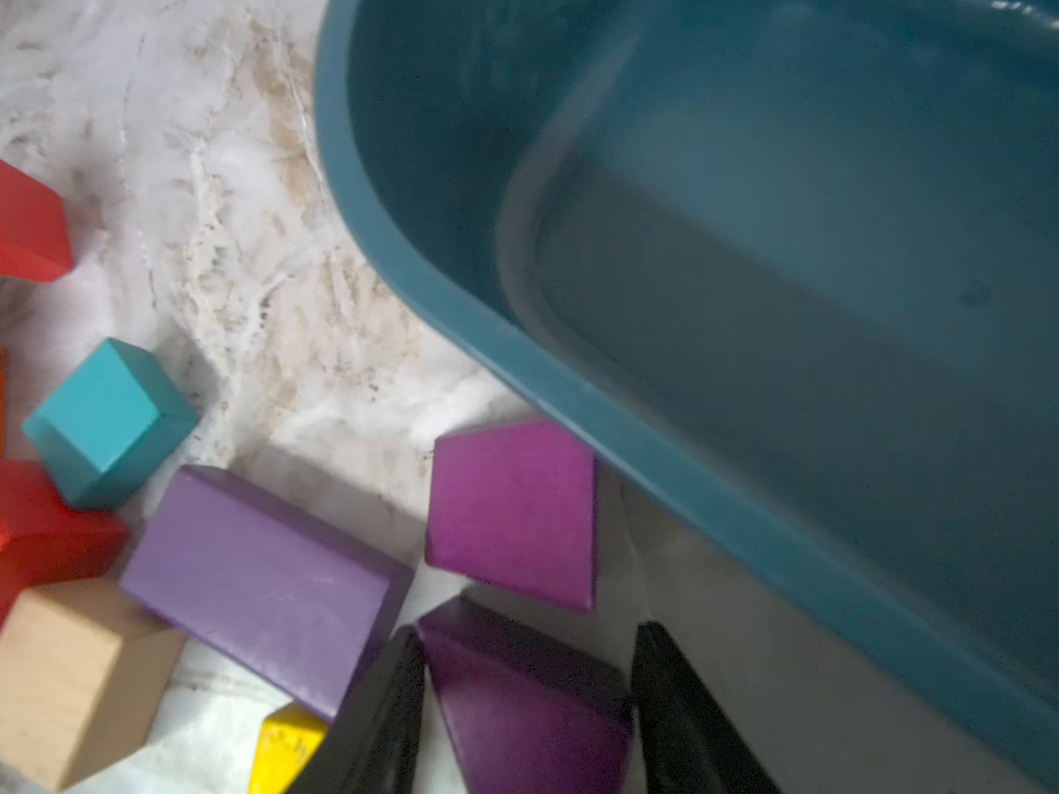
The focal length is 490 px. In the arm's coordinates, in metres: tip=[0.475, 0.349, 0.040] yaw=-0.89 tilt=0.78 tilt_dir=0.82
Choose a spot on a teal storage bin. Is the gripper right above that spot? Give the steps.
Teal storage bin: pixel (812, 206)
Spot straight below the gripper: (533, 649)
Error right in the picture ≈ 0.069 m
Error up in the picture ≈ 0.095 m
Picture right, in the arm's axes = (cos(yaw), sin(yaw)) = (cos(-0.89), sin(-0.89)) = (0.629, -0.777)
Picture up, in the arm's axes = (-sin(yaw), cos(yaw)) = (0.777, 0.629)
Move = error right * picture right + error up * picture up = 0.069 * (0.629, -0.777) + 0.095 * (0.777, 0.629) = (0.117, 0.006) m
New position = tip + move = (0.475, 0.349) + (0.117, 0.006) = (0.592, 0.355) m
Length of the move = sqrt(0.117^2 + 0.006^2) = 0.117 m
Lined up (within 0.02 m)? 0.117 >= 0.02, so no
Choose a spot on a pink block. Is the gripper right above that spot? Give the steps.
Pink block: pixel (513, 489)
Spot straight below the gripper: (533, 649)
Error right in the picture ≈ -0.003 m
Error up in the picture ≈ 0.028 m
Picture right, in the arm's axes = (cos(yaw), sin(yaw)) = (cos(-0.89), sin(-0.89)) = (0.629, -0.777)
Picture up, in the arm's axes = (-sin(yaw), cos(yaw)) = (0.777, 0.629)
Move = error right * picture right + error up * picture up = -0.003 * (0.629, -0.777) + 0.028 * (0.777, 0.629) = (0.020, 0.020) m
New position = tip + move = (0.475, 0.349) + (0.020, 0.020) = (0.495, 0.369) m
Length of the move = sqrt(0.020^2 + 0.020^2) = 0.028 m
Lined up (within 0.02 m)? 0.028 >= 0.02, so no
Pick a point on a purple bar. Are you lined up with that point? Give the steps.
Purple bar: pixel (533, 703)
Spot straight below the gripper: (533, 649)
Error right in the picture ≈ 0.001 m
Error up in the picture ≈ -0.006 m
Picture right, in the arm's axes = (cos(yaw), sin(yaw)) = (cos(-0.89), sin(-0.89)) = (0.629, -0.777)
Picture up, in the arm's axes = (-sin(yaw), cos(yaw)) = (0.777, 0.629)
Move = error right * picture right + error up * picture up = 0.001 * (0.629, -0.777) + (-0.006) * (0.777, 0.629) = (-0.004, -0.005) m
New position = tip + move = (0.475, 0.349) + (-0.004, -0.005) = (0.471, 0.344) m
Length of the move = sqrt((-0.004)^2 + (-0.005)^2) = 0.006 m
Lined up (within 0.02 m)? 0.006 < 0.02, so yes
